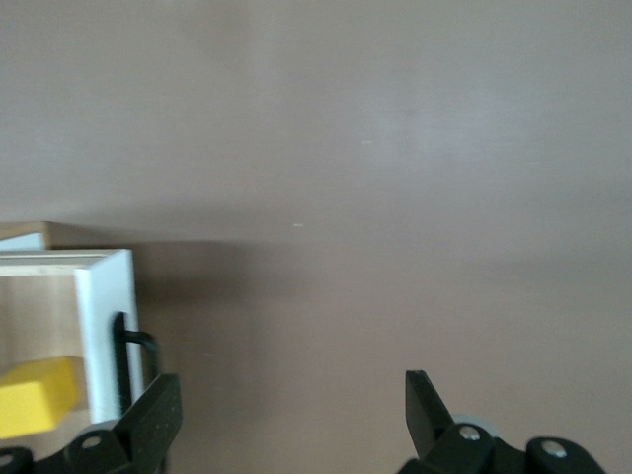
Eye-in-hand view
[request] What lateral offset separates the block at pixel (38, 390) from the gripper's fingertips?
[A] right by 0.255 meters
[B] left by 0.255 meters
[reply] [B]
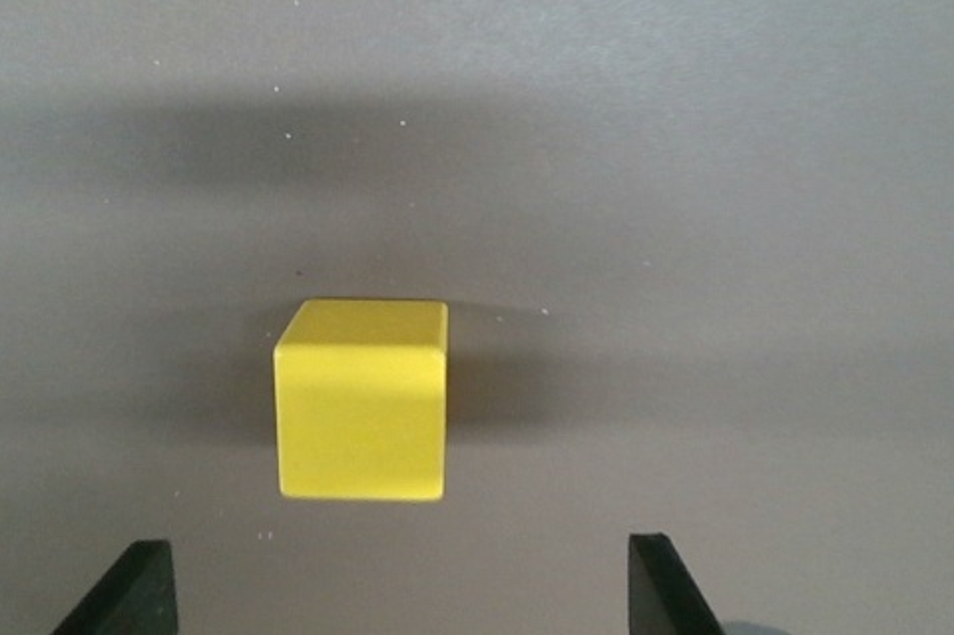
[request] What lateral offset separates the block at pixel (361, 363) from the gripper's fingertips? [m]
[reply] left by 0.015 meters
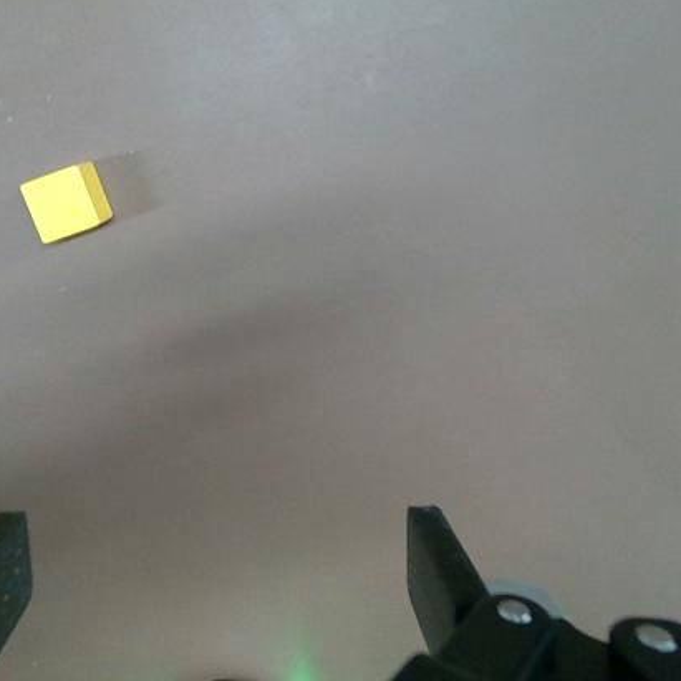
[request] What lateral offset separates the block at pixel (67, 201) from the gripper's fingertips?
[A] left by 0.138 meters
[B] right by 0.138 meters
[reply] [A]
